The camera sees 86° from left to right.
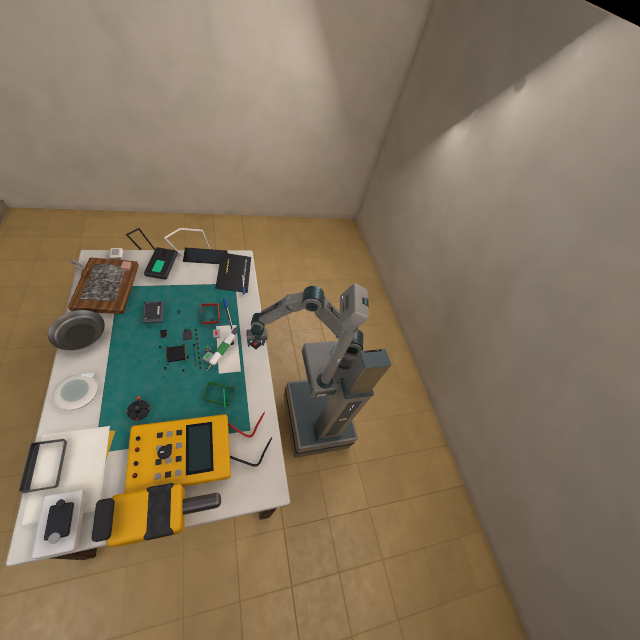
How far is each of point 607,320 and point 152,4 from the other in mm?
3358

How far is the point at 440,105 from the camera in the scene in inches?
102.55

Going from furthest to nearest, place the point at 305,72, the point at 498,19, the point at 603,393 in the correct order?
the point at 305,72 > the point at 498,19 > the point at 603,393

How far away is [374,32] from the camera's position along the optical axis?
270.7cm

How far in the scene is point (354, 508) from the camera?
2329 millimetres

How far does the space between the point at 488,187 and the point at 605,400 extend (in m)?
1.40

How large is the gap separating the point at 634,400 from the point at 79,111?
406.7 centimetres

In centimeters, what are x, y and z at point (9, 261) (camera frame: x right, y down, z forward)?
(-263.6, -49.7, 288.1)

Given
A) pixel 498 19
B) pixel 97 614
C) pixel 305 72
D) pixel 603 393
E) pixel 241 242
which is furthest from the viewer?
pixel 241 242

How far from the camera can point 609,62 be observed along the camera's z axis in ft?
4.96

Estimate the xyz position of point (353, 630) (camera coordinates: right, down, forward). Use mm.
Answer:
(193, 1789, 1955)

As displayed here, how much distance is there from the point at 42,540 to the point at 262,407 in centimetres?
99.5

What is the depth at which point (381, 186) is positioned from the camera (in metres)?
3.56

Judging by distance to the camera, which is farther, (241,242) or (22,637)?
(241,242)

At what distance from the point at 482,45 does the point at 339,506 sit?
3.18 m

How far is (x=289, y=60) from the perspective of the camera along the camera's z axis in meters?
2.74

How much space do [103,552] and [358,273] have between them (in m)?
3.03

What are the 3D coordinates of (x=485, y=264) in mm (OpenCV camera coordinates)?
(1105, -370, 2265)

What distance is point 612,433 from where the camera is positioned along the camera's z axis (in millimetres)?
1585

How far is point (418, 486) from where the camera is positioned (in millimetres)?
2506

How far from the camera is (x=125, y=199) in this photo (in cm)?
340.2

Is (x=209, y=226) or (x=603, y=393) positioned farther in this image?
(x=209, y=226)

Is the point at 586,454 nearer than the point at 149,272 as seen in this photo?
Yes
